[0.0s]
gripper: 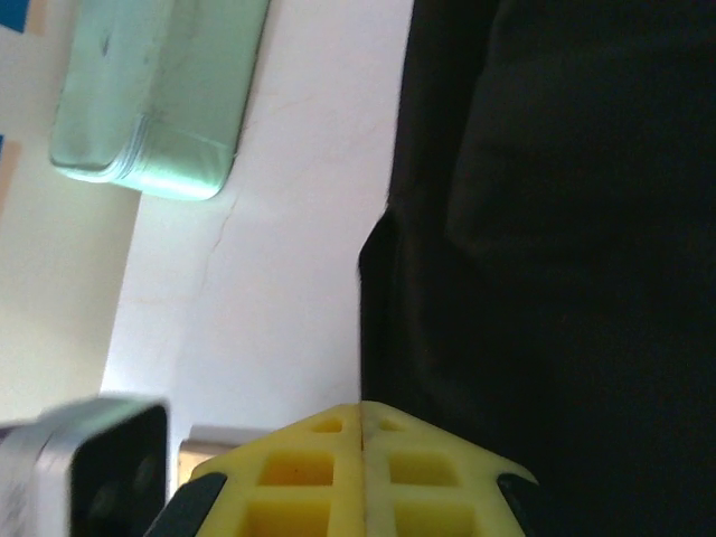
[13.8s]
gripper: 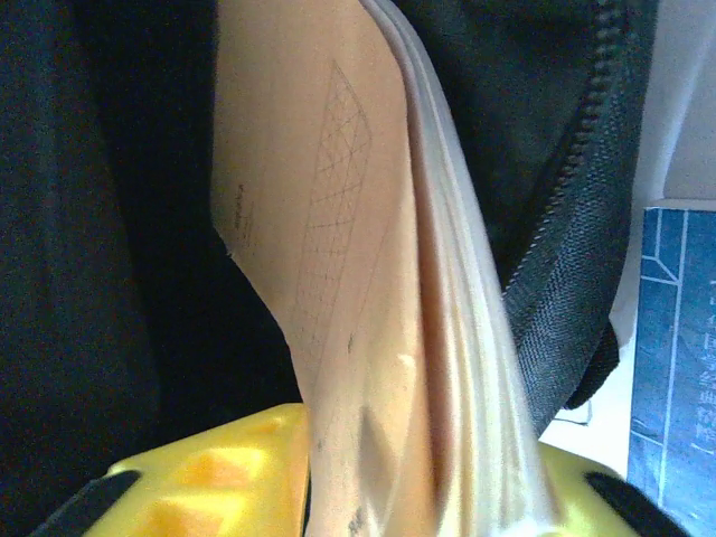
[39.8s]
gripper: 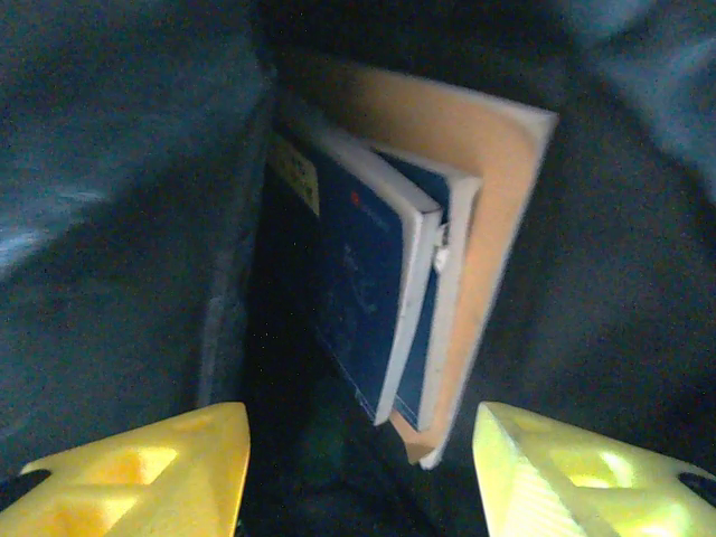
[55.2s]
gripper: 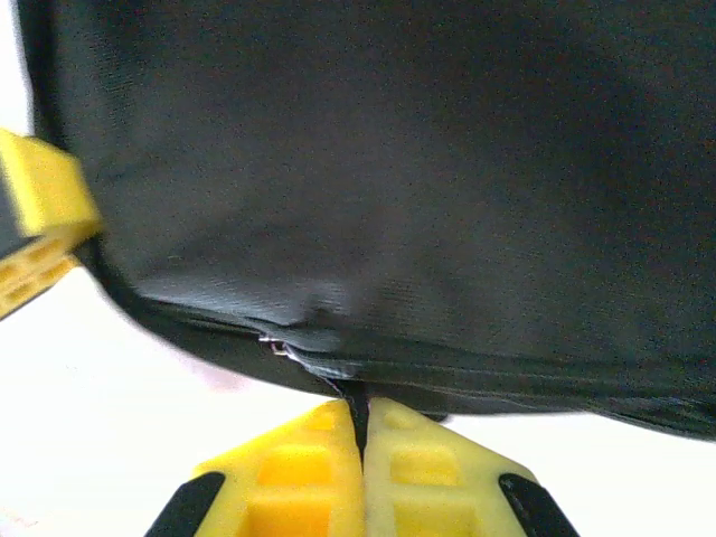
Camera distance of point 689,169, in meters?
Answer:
Approximately 0.162 meters.
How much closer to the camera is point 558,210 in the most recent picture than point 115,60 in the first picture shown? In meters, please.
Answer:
0.210 meters.
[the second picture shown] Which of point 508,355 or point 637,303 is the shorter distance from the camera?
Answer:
Point 508,355.
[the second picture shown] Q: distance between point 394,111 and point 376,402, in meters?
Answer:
Approximately 0.051 meters.
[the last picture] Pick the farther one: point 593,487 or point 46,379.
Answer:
Point 46,379.
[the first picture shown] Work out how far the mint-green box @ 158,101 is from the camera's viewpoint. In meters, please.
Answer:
Approximately 0.346 meters.
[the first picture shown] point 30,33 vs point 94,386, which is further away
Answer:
Point 94,386.
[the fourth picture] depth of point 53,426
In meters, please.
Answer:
Approximately 0.288 meters.
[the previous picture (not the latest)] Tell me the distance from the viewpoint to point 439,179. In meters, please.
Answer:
Approximately 0.175 meters.
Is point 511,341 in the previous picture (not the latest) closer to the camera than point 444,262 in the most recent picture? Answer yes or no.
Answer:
No.
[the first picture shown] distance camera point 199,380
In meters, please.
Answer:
Approximately 0.391 meters.
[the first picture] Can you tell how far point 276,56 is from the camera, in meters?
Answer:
Approximately 0.378 meters.
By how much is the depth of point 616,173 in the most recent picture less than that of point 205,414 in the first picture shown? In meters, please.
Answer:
0.211 meters.
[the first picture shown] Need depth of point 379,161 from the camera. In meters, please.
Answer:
Approximately 0.284 meters.
